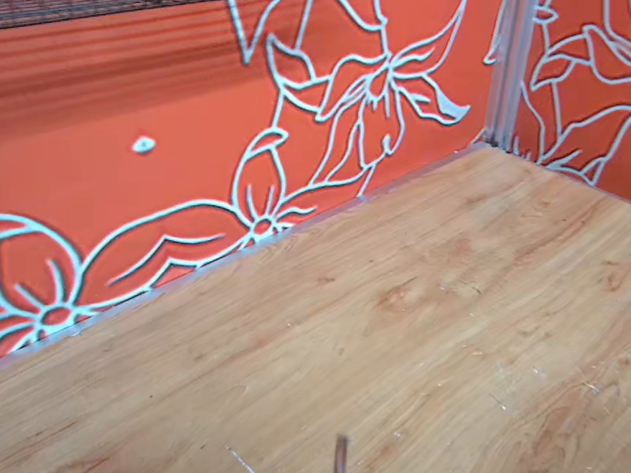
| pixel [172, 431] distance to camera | 37.5 centimetres. |
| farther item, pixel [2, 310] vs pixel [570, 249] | Pixel [570, 249]. |
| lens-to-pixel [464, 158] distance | 72.8 centimetres. |
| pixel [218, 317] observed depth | 47.0 centimetres. |
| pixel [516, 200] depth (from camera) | 63.1 centimetres. |
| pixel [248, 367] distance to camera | 42.0 centimetres. |
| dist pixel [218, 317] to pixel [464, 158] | 45.2 centimetres. |
